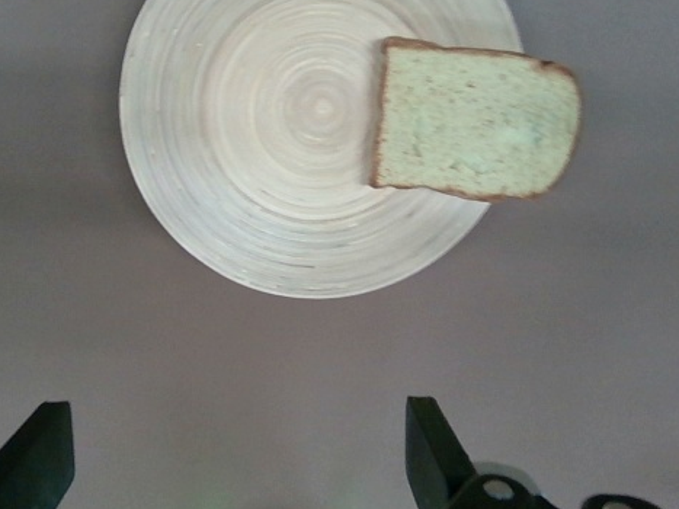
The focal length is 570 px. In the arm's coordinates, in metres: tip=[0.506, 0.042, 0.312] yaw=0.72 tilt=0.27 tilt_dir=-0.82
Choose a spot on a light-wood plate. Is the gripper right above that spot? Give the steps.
Light-wood plate: pixel (260, 133)
Spot straight below the gripper: (261, 136)
Error right in the image ≈ 0.000 m
Error up in the image ≈ 0.003 m
Image right, in the arm's axes = (cos(yaw), sin(yaw)) = (cos(0.72), sin(0.72)) = (0.752, 0.659)
Image up, in the arm's axes = (-sin(yaw), cos(yaw)) = (-0.659, 0.752)
Move = error right × image right + error up × image up = 0.000 × (0.752, 0.659) + 0.003 × (-0.659, 0.752) = (-0.002, 0.002) m
Goal = tip + move = (0.506, 0.042) + (-0.002, 0.002) = (0.504, 0.044) m
Length of the move = √((-0.002)² + 0.002²) = 0.003 m
Lined up (within 0.02 m)? 0.003 < 0.02, so yes
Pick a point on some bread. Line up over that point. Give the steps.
Bread: pixel (473, 121)
Spot straight below the gripper: (261, 136)
Error right in the image ≈ 0.157 m
Error up in the image ≈ 0.019 m
Image right, in the arm's axes = (cos(yaw), sin(yaw)) = (cos(0.72), sin(0.72)) = (0.752, 0.659)
Image up, in the arm's axes = (-sin(yaw), cos(yaw)) = (-0.659, 0.752)
Move = error right × image right + error up × image up = 0.157 × (0.752, 0.659) + 0.019 × (-0.659, 0.752) = (0.106, 0.118) m
Goal = tip + move = (0.506, 0.042) + (0.106, 0.118) = (0.612, 0.160) m
Length of the move = √(0.106² + 0.118²) = 0.159 m
Lined up before moving (within 0.02 m)? 0.159 ≥ 0.02, so no
